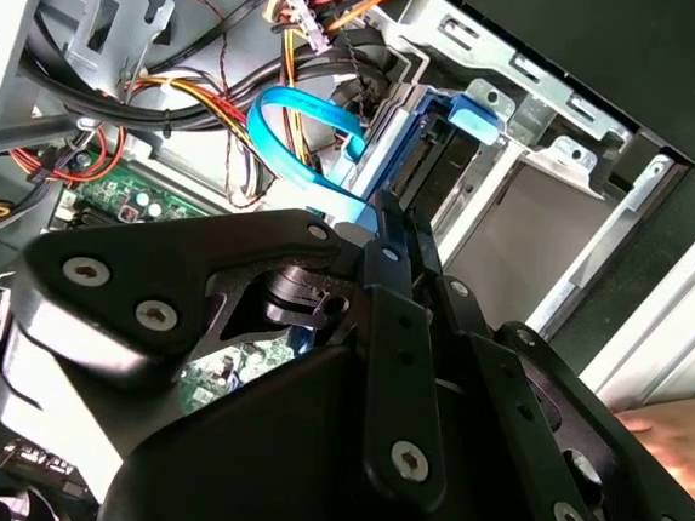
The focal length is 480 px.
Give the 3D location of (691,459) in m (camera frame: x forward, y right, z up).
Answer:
(0.344, 0.254, -0.147)

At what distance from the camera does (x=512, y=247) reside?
0.259 metres

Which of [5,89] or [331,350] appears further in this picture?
[5,89]

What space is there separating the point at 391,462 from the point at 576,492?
3.1 centimetres

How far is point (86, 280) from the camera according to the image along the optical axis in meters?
0.072

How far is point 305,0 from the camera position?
0.129 m

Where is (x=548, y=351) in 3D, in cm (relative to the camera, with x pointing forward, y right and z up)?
(11.7, 5.0, -2.3)

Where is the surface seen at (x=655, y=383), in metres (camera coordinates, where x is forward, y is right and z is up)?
(0.381, 0.251, -0.100)

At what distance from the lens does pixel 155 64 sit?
0.967ft

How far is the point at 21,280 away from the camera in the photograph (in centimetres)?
6.9

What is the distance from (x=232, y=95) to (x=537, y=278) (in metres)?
0.175

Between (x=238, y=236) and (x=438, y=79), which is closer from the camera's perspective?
(x=238, y=236)

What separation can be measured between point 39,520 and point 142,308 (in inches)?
13.33

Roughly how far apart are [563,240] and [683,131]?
2.51 inches

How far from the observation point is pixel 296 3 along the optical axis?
129mm

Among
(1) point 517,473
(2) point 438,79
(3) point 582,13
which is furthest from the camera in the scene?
(2) point 438,79

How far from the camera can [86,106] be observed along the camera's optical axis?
0.727 feet

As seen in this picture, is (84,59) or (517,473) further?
(84,59)

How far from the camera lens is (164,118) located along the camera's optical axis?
0.822ft

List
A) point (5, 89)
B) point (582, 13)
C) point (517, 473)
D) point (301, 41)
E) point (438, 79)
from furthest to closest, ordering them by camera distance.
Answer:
1. point (301, 41)
2. point (438, 79)
3. point (5, 89)
4. point (582, 13)
5. point (517, 473)

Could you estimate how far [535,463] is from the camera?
73mm

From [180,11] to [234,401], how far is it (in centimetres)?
28.4
